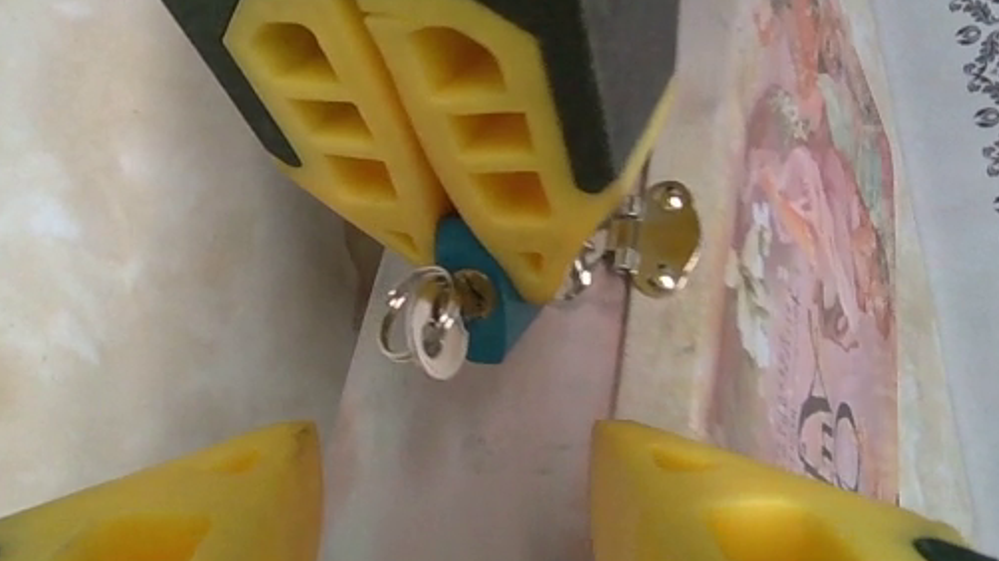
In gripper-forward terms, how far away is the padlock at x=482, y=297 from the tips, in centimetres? 3.1 centimetres from the fingertips.
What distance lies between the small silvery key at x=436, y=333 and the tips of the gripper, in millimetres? I'd put it at 27 millimetres.
